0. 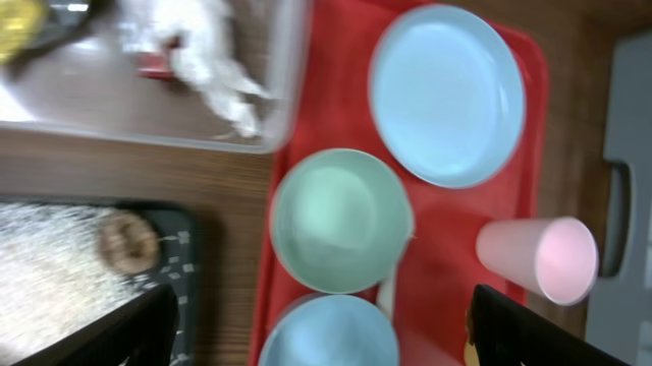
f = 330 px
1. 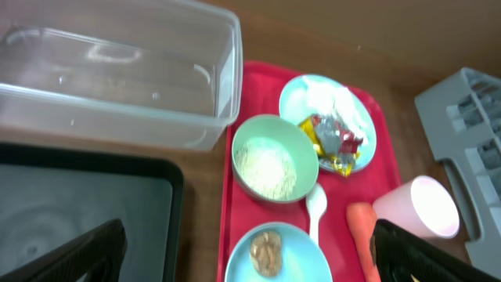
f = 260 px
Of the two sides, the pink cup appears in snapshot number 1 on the right.
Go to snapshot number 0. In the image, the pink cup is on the right.
